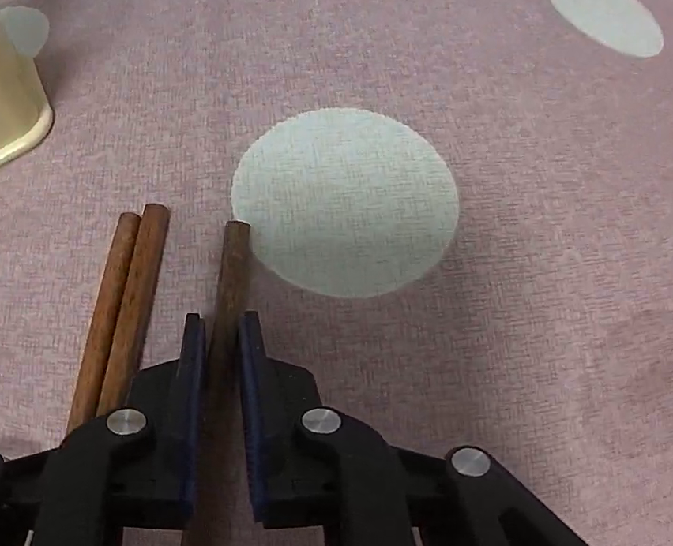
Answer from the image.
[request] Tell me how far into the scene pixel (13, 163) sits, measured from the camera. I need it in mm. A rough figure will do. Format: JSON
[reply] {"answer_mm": 150}
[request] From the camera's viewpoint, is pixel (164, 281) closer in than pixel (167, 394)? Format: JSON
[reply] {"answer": false}
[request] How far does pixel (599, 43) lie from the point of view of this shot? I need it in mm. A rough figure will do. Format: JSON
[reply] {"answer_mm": 187}
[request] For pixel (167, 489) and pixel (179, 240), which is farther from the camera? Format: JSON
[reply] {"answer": "pixel (179, 240)"}
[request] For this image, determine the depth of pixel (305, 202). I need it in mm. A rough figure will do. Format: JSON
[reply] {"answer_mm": 148}
